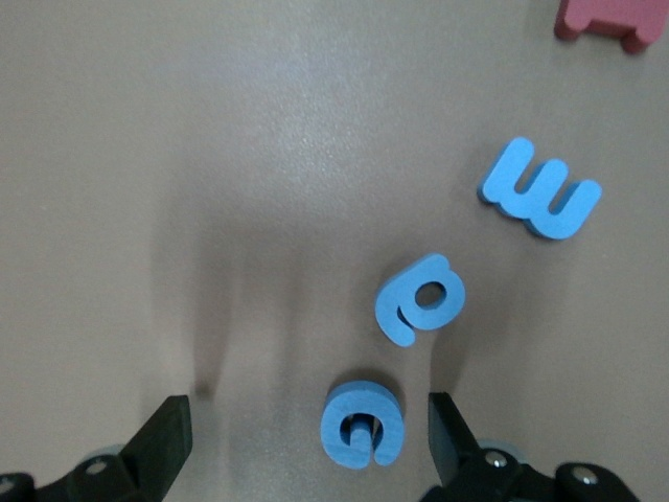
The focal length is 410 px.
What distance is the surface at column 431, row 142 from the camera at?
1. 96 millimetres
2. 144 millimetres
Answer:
2
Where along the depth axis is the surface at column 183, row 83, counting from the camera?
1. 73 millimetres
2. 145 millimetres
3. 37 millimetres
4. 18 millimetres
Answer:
2
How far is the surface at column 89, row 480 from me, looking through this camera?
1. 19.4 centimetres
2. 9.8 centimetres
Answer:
2
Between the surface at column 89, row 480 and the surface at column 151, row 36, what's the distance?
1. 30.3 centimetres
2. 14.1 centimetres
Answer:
2
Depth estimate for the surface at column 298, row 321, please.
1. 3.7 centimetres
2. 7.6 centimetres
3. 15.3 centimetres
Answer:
3
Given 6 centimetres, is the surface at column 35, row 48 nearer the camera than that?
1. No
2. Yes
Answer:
1
